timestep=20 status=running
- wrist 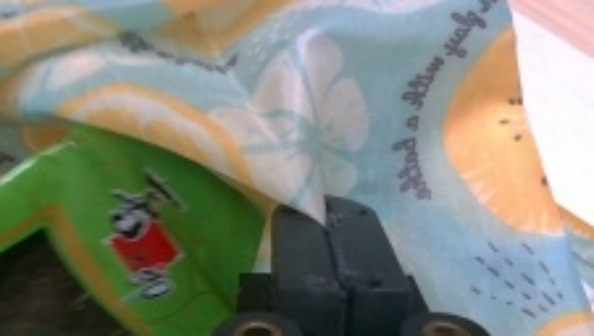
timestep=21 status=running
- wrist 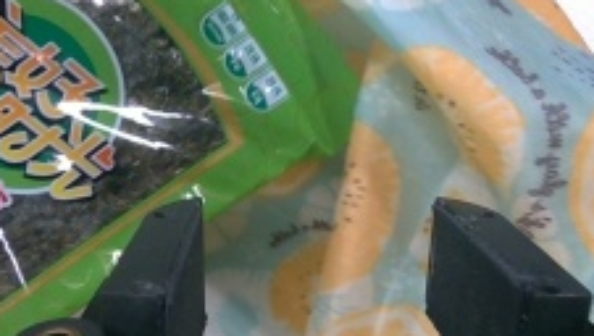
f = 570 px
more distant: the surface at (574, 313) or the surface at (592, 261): The surface at (592, 261)
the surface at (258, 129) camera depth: 6.0 in
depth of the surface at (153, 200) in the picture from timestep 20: 4.2 in
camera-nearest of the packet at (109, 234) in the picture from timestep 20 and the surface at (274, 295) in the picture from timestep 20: The surface at (274, 295) in the picture from timestep 20
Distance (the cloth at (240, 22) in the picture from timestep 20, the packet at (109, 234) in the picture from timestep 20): 2.0 in
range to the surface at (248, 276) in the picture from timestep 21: 8.5 in
